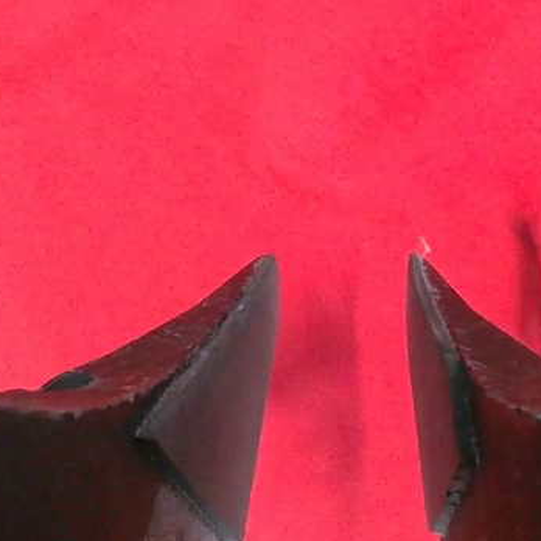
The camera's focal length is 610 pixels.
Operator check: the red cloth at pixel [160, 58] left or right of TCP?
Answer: left
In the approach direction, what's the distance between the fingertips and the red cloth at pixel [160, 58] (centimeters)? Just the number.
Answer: 6.0
